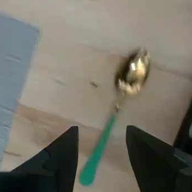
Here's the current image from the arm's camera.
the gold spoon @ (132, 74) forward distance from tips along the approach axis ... 11 cm
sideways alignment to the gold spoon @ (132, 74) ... 4 cm to the right
